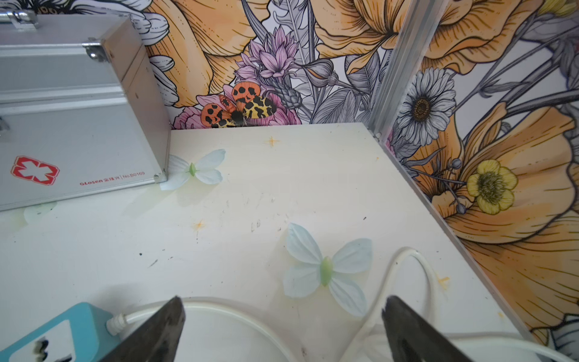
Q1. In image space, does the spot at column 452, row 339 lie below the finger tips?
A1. Yes.

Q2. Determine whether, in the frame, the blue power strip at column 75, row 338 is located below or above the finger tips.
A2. The blue power strip at column 75, row 338 appears below the finger tips in the frame.

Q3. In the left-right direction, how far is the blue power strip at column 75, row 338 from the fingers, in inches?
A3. That's 6.1 in left.

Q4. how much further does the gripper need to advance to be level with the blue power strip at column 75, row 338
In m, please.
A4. Estimated 0.024 m.

